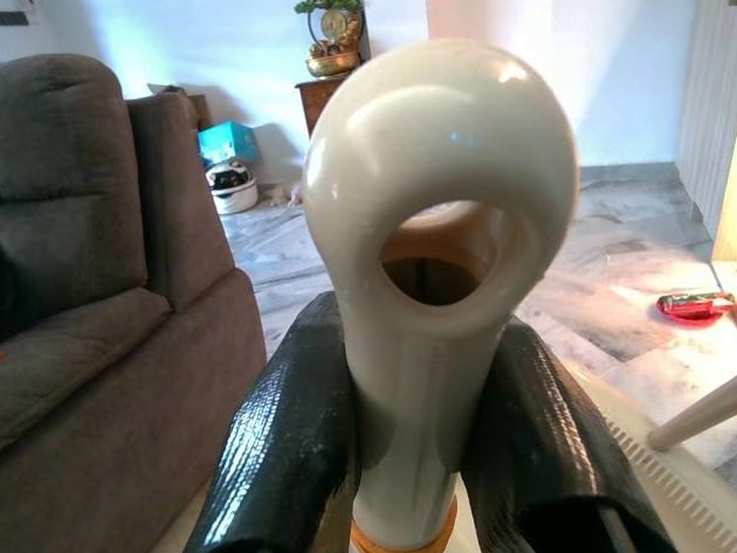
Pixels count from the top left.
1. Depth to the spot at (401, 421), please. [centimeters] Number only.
6.7
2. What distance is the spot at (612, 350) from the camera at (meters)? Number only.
1.260
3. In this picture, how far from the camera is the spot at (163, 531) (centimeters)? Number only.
89.7
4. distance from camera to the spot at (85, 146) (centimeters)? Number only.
76.8
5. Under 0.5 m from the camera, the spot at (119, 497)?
no
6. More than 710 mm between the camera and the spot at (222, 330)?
yes
